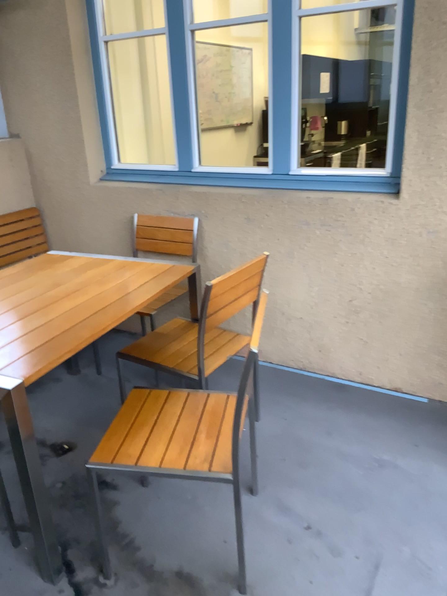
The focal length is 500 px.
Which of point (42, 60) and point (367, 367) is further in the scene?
point (42, 60)

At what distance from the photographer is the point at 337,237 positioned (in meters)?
2.49

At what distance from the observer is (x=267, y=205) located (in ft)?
8.64

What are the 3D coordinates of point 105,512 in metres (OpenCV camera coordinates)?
(-0.45, 0.84, 1.90)

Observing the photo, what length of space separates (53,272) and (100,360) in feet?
3.00

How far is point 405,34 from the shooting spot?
2117 mm

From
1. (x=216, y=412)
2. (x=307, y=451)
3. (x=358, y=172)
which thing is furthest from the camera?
(x=358, y=172)

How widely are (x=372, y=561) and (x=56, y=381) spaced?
1.91m

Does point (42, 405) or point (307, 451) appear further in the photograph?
point (42, 405)

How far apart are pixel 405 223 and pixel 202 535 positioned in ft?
5.18

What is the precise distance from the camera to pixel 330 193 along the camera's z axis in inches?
97.4

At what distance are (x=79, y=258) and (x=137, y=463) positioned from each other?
132cm

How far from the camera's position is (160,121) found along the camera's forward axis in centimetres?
395

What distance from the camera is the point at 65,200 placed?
3.36 m

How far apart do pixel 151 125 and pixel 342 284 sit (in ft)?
7.30

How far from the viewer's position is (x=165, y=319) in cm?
320

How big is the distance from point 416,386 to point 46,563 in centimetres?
184

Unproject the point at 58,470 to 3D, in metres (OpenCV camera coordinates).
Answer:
(-0.69, 0.75, 2.10)

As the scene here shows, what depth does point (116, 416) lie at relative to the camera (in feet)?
5.67

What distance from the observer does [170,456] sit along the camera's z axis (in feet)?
4.90

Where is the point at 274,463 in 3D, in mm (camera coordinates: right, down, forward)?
(222, 730, 2119)

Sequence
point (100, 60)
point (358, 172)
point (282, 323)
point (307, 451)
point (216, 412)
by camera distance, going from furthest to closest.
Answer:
point (100, 60) → point (282, 323) → point (358, 172) → point (307, 451) → point (216, 412)
